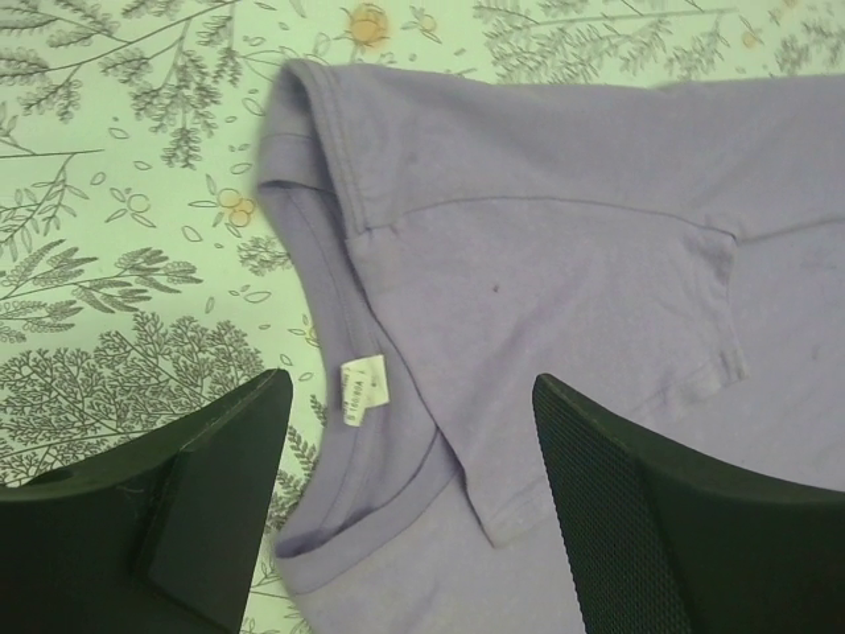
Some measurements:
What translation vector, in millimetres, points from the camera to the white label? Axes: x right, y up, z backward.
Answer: [-24, -26, -252]
